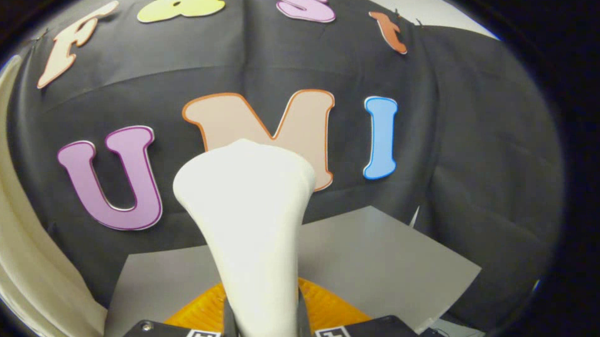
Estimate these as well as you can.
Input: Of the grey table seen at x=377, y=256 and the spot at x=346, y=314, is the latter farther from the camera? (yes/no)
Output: no
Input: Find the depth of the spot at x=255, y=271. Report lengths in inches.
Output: Somewhere near 3.4 inches.
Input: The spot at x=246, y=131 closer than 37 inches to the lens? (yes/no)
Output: yes
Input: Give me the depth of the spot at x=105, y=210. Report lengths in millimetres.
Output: Roughly 309 millimetres from the viewpoint.
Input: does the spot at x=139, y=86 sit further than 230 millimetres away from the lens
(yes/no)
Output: yes
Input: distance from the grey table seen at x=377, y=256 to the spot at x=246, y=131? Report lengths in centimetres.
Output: They're about 39.0 centimetres apart.
